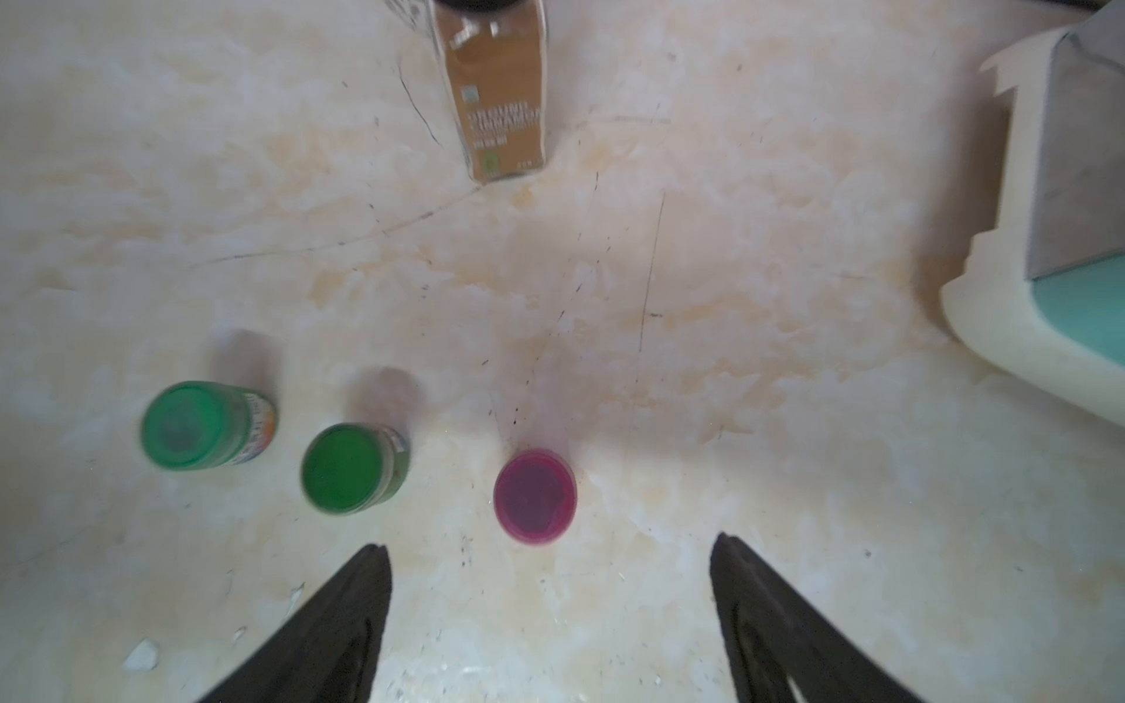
the lid at [537, 491] - width	3.2 centimeters.
